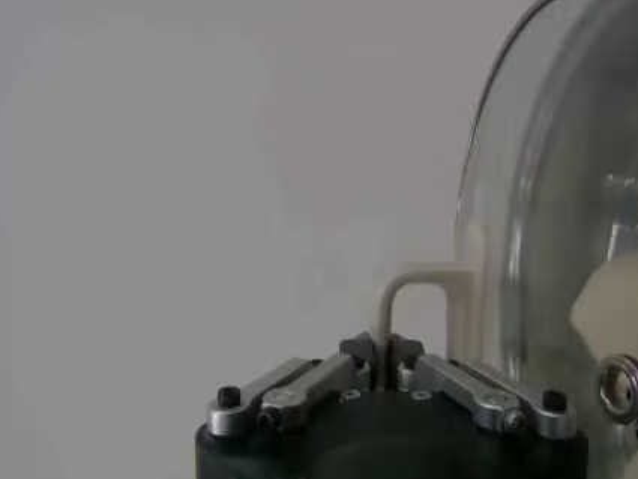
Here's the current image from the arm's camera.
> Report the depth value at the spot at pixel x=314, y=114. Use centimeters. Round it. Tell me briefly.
48 centimetres from the camera.
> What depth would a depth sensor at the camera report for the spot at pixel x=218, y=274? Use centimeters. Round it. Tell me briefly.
That's 51 centimetres.
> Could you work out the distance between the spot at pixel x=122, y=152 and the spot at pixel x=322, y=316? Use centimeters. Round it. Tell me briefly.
Straight line: 26 centimetres.
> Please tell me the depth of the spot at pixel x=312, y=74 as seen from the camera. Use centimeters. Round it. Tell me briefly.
Roughly 48 centimetres.
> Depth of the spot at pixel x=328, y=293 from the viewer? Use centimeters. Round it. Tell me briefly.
Close to 50 centimetres.
